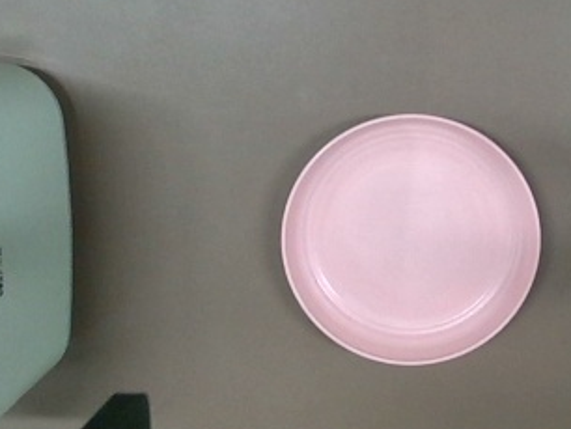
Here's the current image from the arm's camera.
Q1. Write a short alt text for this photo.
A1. A round pink plate on a plain grey-brown surface, with part of a pale green object at the left edge.

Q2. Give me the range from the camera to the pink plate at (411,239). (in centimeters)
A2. 57.2cm

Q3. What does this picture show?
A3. It shows an empty pink plate seen from above on a grey-brown surface, with a pale green rounded object partly in view on the left and a dark shape at the bottom edge.

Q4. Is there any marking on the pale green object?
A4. Yes, there is a small dark marking on it, cut off by the left edge of the photo.

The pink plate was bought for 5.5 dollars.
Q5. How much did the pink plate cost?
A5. The pink plate cost 5.5 dollars.

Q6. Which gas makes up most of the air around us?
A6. Nitrogen

